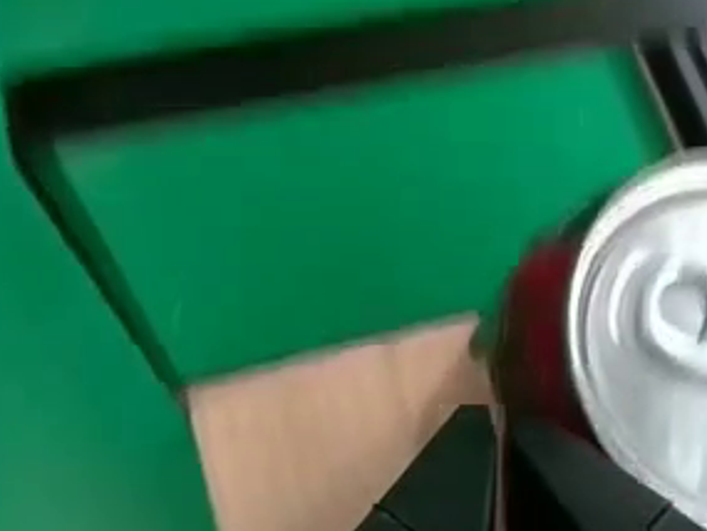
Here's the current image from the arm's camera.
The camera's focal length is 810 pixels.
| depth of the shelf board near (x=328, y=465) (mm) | 212 |
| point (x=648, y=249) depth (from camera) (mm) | 105 |
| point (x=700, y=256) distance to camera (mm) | 104 |
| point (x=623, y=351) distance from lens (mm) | 100 |
